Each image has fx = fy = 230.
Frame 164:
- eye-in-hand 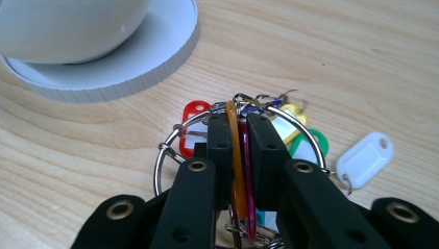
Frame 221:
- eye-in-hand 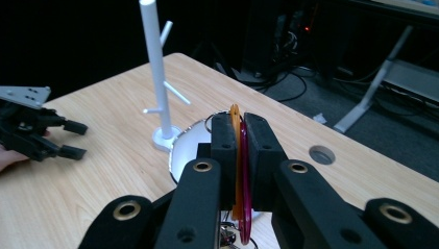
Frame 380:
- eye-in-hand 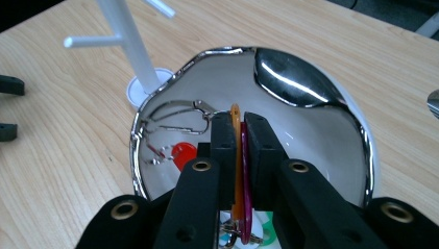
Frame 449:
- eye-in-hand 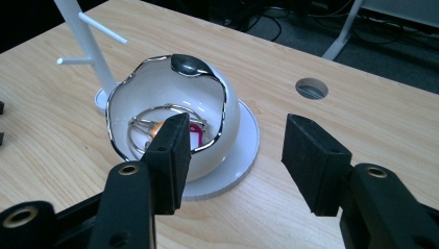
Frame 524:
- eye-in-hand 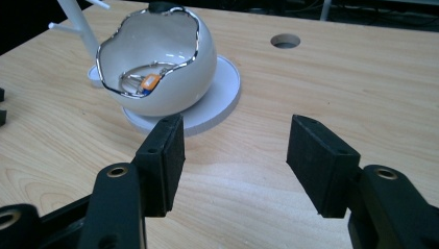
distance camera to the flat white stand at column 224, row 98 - 0.289 m
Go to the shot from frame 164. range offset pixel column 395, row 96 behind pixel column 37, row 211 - 0.045 m
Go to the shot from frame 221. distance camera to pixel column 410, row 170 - 0.418 m
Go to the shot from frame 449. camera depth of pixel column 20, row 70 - 0.409 m
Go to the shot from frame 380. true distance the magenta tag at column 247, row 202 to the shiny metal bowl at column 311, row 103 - 0.049 m
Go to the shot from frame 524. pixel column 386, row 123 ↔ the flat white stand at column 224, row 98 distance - 0.187 m
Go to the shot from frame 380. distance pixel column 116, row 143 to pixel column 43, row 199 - 0.080 m
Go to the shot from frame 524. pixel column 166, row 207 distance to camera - 0.078 m
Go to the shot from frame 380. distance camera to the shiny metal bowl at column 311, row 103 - 0.097 m
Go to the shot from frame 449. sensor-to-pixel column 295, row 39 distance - 1.581 m
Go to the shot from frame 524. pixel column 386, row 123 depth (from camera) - 0.253 m
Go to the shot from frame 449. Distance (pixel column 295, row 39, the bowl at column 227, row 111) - 1.590 m
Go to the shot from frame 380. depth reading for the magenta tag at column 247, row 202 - 0.085 m
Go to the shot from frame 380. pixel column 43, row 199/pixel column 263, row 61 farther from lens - Pixel column 43, row 199
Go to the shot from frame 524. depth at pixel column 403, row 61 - 0.317 m
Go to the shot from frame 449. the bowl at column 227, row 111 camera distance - 0.200 m
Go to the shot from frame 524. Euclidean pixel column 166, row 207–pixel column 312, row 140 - 0.058 m
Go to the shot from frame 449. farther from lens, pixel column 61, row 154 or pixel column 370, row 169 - Pixel column 61, row 154
